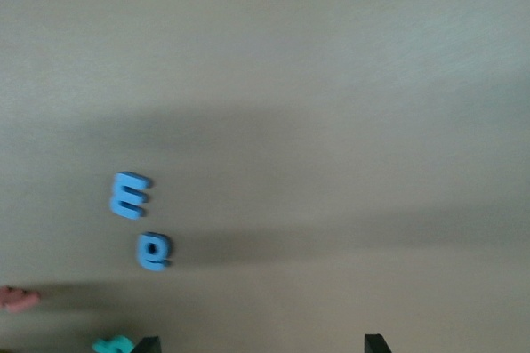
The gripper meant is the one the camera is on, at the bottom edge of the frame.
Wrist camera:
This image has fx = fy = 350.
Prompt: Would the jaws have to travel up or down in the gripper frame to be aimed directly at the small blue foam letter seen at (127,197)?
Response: up

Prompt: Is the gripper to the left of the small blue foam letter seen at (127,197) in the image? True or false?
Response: false

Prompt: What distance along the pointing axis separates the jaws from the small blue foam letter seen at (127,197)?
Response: around 12.5 cm

